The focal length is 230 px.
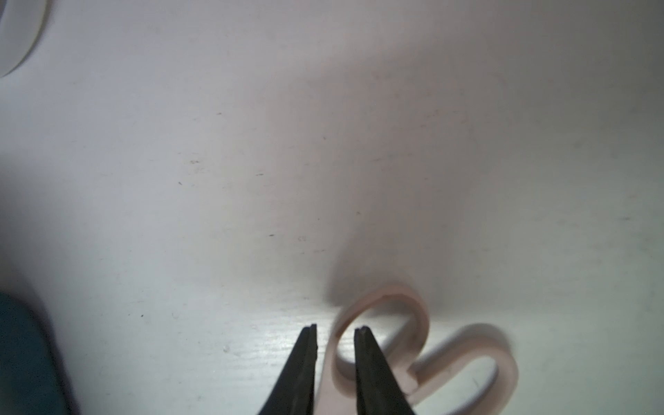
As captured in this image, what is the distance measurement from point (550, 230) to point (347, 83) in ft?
0.328

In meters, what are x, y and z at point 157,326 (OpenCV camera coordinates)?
(-0.090, 0.058, 0.121)

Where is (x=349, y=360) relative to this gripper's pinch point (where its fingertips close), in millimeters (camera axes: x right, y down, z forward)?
(8, 19, 17)

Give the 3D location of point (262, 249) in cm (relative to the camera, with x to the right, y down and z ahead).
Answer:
(-3.2, 1.9, 11.0)

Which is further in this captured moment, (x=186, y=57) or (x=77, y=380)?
(x=77, y=380)

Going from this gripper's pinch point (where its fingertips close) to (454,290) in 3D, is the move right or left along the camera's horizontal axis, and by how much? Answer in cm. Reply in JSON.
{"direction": "right", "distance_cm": 5.4}

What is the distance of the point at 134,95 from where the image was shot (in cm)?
10.9

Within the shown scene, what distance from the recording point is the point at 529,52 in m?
0.088

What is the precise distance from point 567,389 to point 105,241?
0.736ft

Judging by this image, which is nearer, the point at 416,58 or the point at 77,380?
the point at 416,58

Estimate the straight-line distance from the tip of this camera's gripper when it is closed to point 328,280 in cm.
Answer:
2.3

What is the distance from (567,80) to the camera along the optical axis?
0.088m

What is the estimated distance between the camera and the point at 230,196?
0.356 ft

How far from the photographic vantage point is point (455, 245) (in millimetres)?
100

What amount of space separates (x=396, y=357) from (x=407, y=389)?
15mm

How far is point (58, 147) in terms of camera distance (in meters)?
0.116

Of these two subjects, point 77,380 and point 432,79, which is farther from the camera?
point 77,380

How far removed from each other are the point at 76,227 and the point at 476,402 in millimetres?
211

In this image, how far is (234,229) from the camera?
4.34 inches

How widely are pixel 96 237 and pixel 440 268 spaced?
16.9 cm

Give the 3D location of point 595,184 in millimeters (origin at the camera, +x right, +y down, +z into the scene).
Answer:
(103, -8, 90)

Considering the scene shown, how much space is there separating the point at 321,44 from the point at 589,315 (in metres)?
0.152

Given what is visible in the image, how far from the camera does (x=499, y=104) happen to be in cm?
9.2

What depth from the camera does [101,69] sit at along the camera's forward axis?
0.110m

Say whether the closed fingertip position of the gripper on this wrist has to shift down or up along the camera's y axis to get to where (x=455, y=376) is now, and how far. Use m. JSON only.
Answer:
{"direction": "down", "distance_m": 0.022}
